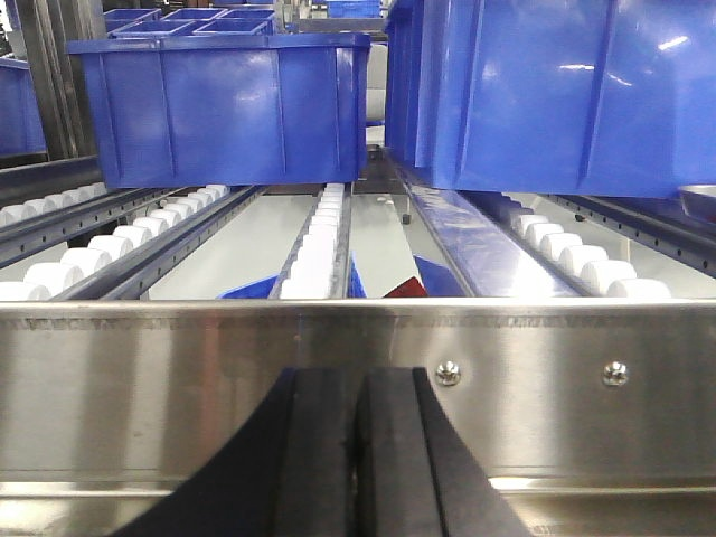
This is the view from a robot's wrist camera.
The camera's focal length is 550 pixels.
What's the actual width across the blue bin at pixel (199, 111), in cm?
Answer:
17.0 centimeters
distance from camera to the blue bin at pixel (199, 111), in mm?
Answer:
660 millimeters
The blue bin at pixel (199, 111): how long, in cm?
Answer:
32.4 centimeters
